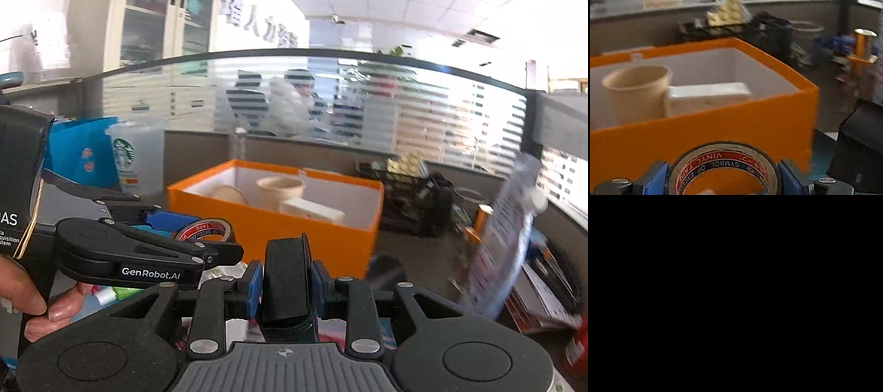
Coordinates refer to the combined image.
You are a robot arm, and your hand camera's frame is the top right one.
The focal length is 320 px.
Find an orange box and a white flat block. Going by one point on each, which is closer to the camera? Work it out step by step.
Orange box: pixel (657, 140), depth ≈ 23.8 cm
White flat block: pixel (710, 95), depth ≈ 31.3 cm
Comparison: 23.8 < 31.3
Closer: orange box
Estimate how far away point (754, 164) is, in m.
0.143
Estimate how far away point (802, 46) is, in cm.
61.6
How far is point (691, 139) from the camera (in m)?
0.249
